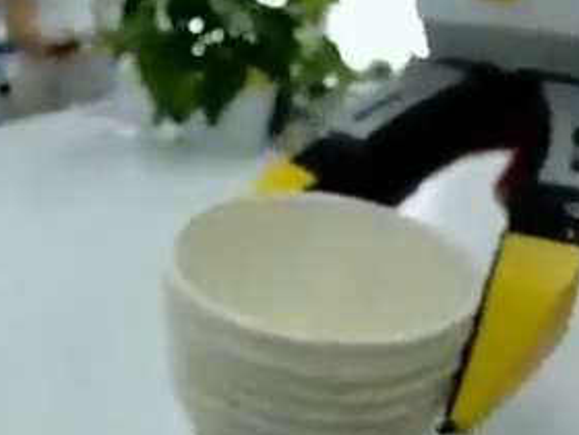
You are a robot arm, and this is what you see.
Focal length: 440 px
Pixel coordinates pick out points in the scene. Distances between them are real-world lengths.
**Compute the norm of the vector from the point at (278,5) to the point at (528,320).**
I get 25.0 in.

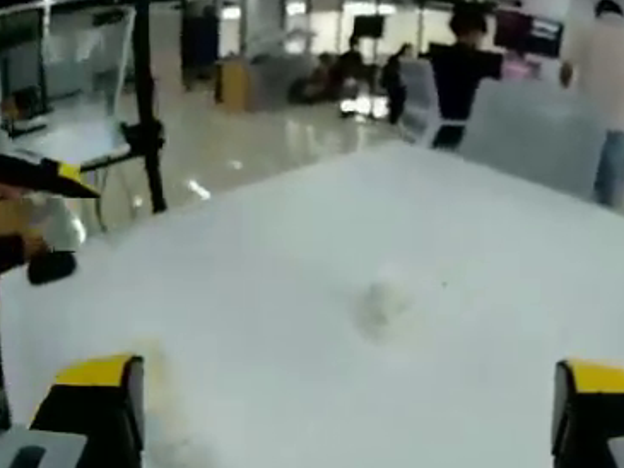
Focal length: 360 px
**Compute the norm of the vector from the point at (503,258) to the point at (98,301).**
I get 25.7 in.

